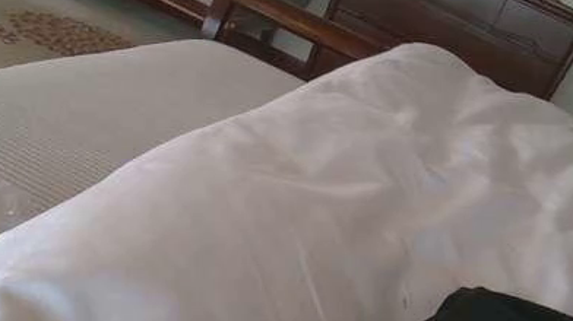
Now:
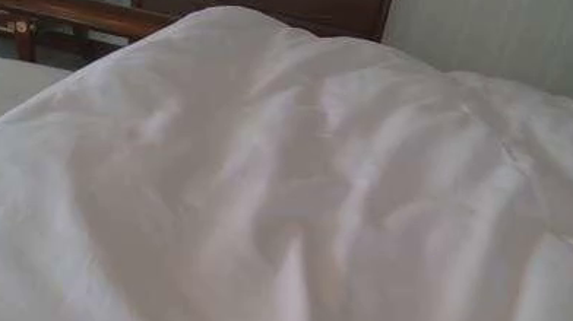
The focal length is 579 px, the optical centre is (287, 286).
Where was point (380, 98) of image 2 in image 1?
[561, 151]
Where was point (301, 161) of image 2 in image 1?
[504, 176]
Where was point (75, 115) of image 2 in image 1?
[350, 98]
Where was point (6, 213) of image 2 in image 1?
[338, 145]
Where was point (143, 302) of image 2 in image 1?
[419, 224]
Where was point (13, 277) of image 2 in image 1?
[351, 182]
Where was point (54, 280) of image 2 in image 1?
[372, 192]
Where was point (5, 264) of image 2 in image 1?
[345, 173]
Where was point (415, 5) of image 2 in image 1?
out of view
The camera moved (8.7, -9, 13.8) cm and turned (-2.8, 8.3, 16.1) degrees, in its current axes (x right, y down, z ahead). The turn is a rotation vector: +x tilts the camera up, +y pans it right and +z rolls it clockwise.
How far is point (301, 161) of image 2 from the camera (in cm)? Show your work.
Same point in image 1: (504, 176)
Lens distortion: small
Corrected for the turn = (504, 176) rotated by (2.8, -8.3, -16.1) degrees = (375, 108)
Parallax in x = 375 - 301 = 74 px
Pixels from centre = 375 - 287 = 88 px
Depth = (focal length * move right - pixels from centre * move ahead) / parallax = (579 * 8.7 - 88 * 13.8) / 74 = (5037.3 - 1214.4) / 74 = 3822.9 / 74 = 51.7 cm
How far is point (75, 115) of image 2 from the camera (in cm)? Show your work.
Same point in image 1: (350, 98)
Lens distortion: small
Corrected for the turn = (350, 98) rotated by (2.8, -8.3, -16.1) degrees = (208, 68)
Parallax in x = 208 - 75 = 133 px
Pixels from centre = 208 - 287 = -79 px
Depth = (focal length * move right - pixels from centre * move ahead) / parallax = (579 * 8.7 - (-79) * 13.8) / 133 = (5037.3 - (-1090.2)) / 133 = 6127.5 / 133 = 46.1 cm
